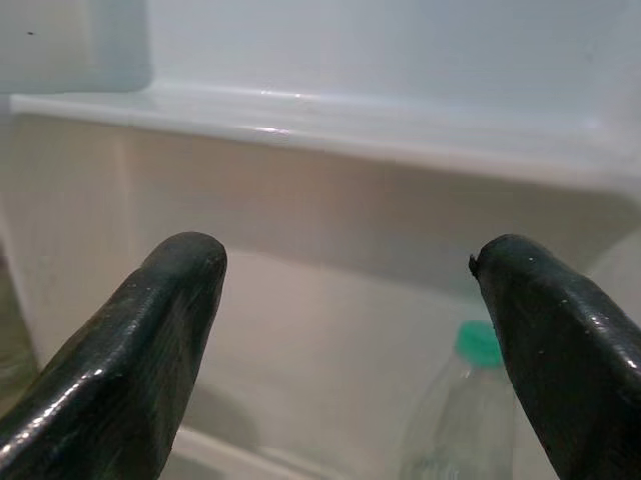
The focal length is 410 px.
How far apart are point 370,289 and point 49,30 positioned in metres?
0.256

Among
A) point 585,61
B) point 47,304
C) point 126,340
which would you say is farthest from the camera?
point 47,304

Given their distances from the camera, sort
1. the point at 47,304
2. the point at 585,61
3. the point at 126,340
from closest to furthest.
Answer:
1. the point at 126,340
2. the point at 585,61
3. the point at 47,304

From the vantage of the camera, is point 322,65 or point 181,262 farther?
point 322,65

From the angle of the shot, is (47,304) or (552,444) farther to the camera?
(47,304)

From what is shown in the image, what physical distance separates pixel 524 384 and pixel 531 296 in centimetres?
1.9

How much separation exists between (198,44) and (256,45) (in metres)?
0.039

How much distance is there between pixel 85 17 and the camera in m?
0.241

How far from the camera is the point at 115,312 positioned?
6.3cm

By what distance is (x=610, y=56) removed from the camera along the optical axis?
0.611ft

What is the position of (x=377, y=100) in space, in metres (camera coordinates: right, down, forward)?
(0.033, -0.076, 0.226)

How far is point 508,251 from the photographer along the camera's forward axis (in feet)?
0.289

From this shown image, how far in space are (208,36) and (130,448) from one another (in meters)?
0.243

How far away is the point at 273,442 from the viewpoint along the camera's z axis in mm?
356

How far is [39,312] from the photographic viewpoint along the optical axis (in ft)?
0.885

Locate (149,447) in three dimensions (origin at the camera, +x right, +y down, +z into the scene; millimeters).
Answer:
(-28, 35, 65)

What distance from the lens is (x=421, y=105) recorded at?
219 mm

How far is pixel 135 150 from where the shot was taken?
0.286 metres

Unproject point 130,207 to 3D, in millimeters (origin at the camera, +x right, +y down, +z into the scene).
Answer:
(-146, -21, 307)

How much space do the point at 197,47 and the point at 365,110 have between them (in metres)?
0.114

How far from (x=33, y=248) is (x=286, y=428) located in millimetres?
243

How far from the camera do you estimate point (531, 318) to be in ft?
0.252

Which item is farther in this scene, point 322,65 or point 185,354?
point 322,65
